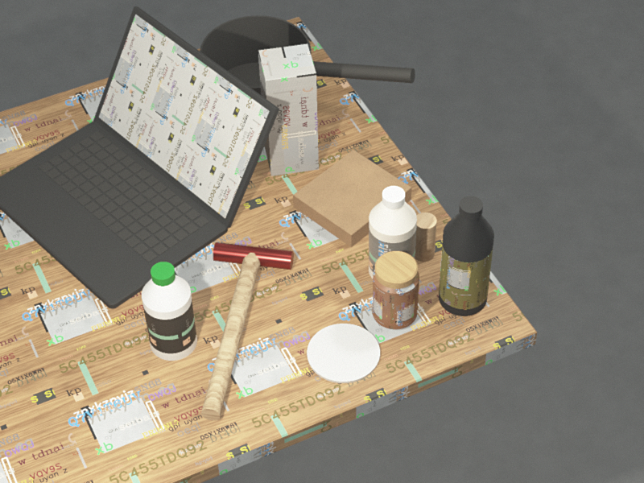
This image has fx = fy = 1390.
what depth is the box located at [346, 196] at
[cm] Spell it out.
two hundred centimetres
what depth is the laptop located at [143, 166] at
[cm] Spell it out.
two hundred seven centimetres
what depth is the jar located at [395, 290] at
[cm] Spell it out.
one hundred eighty-one centimetres
